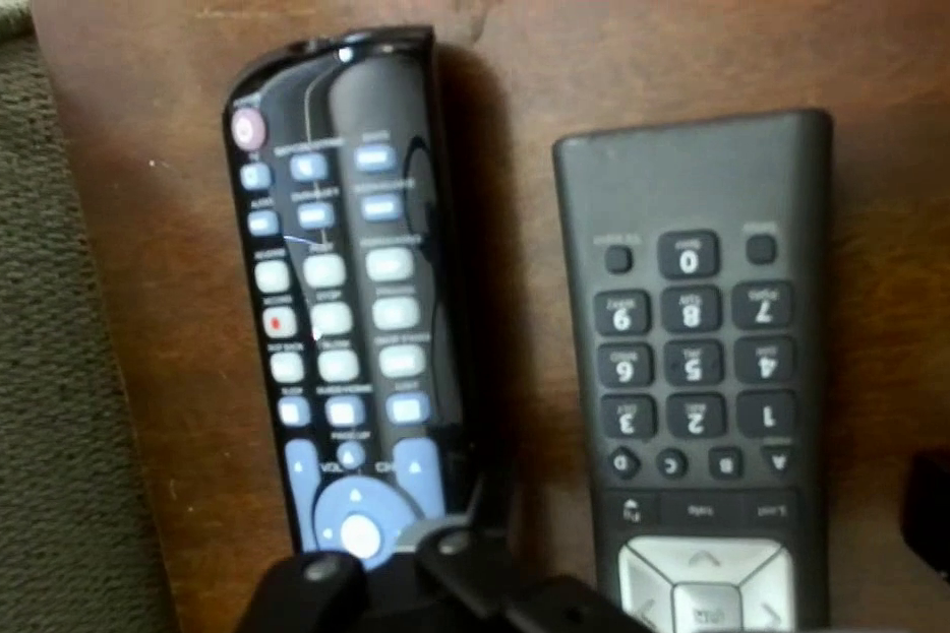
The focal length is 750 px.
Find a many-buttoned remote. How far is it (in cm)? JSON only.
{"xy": [330, 113], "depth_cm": 15.4}
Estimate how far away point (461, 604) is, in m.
0.104
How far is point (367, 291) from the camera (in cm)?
15.7
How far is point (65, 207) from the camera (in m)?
0.205
